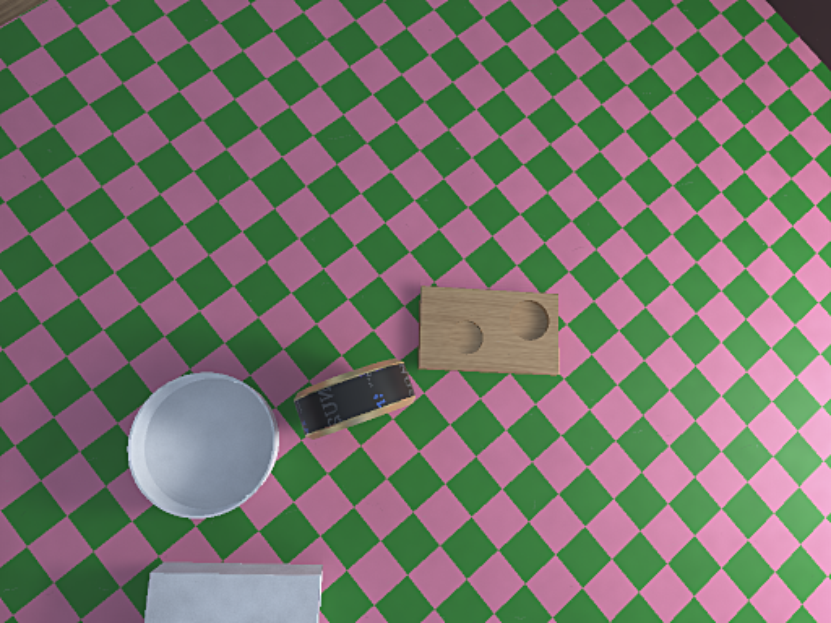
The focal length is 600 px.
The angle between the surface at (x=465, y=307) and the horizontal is 0 degrees.
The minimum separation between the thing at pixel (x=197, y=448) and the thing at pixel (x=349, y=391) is 20mm.
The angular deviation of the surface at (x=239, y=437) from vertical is 90 degrees.
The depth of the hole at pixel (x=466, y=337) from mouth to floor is 4mm.
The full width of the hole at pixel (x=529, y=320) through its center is 34mm.
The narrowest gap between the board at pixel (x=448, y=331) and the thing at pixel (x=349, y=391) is 24mm.
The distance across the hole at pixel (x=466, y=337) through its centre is 28mm.
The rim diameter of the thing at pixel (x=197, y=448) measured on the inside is 99mm.
